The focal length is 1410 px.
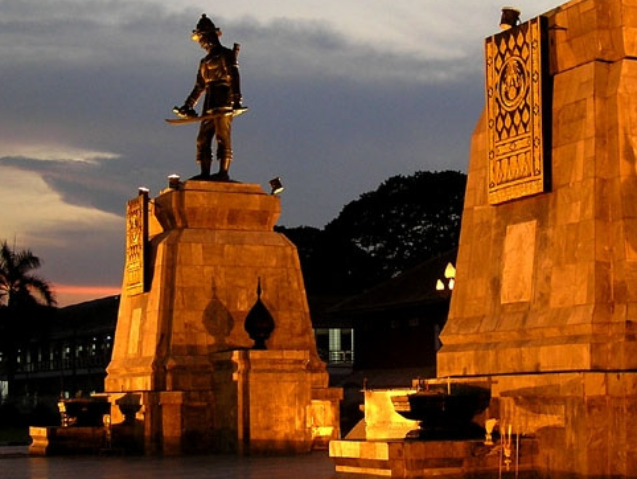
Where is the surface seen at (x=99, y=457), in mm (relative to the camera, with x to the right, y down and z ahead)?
(-3778, 3768, 25315)

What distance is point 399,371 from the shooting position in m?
46.9

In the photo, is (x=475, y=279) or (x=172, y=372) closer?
(x=475, y=279)

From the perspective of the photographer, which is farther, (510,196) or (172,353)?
(172,353)

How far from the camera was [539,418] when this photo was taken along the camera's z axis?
591 inches

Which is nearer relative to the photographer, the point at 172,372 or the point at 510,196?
the point at 510,196

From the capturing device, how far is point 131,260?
97.2ft

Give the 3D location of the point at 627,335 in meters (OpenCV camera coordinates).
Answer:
(3.18, 1.00, 14.39)

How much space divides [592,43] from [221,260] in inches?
513

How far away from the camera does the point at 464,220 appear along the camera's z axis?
59.7ft

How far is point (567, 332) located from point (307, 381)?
37.4 feet

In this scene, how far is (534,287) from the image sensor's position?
15.9m

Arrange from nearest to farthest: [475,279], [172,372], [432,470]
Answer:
1. [432,470]
2. [475,279]
3. [172,372]

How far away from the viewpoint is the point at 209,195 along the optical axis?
91.7 feet

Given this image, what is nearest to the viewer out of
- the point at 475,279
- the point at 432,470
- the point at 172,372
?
the point at 432,470

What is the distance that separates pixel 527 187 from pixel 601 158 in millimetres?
1261

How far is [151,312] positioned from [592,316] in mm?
14332

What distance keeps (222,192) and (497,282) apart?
11974mm

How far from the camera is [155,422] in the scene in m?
26.1

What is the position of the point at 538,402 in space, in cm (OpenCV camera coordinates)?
(236, 175, 1507)

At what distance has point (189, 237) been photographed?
27.5 metres

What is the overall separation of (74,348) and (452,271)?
5302 centimetres

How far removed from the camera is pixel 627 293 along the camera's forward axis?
48.3 ft
